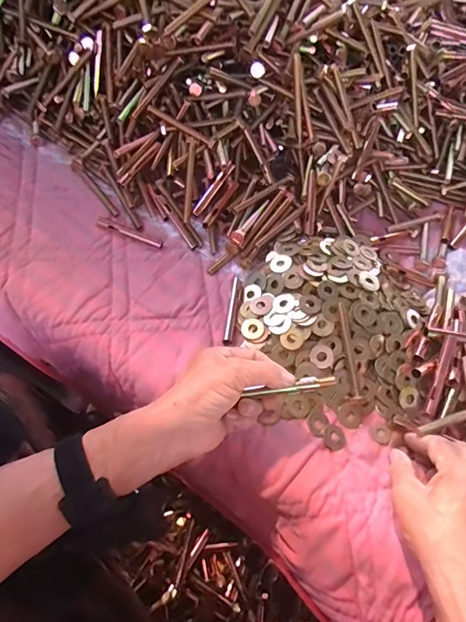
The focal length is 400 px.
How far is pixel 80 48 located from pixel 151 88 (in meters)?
0.119

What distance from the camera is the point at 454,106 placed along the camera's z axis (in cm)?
61.4

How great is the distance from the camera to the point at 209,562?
1.776 ft

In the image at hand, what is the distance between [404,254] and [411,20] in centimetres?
35.9

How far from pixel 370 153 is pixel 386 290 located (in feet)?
0.658

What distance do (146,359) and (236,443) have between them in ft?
0.404

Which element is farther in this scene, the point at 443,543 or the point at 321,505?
the point at 321,505

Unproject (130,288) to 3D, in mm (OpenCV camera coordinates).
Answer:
(-117, -25, 459)

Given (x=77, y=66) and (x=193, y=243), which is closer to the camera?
(x=193, y=243)

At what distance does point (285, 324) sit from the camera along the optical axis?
43.5 centimetres

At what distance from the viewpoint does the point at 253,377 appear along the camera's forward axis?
32.0 centimetres

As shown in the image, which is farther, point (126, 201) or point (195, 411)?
point (126, 201)

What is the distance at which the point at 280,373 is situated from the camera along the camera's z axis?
1.092 ft

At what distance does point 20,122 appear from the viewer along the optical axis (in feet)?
1.863

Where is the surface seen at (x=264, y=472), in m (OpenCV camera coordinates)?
(0.029, 0.152, 0.381)

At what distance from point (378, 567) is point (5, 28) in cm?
75.9

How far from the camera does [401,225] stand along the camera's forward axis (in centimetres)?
56.0

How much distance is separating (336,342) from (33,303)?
0.326m

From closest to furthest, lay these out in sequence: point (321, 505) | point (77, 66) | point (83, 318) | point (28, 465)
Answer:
1. point (28, 465)
2. point (321, 505)
3. point (83, 318)
4. point (77, 66)

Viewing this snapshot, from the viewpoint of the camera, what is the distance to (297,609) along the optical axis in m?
0.541

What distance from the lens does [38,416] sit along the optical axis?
0.378m

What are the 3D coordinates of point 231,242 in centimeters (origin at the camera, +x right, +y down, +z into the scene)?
(-0.2, -8.3, 48.7)

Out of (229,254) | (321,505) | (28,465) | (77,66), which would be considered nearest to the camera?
(28,465)
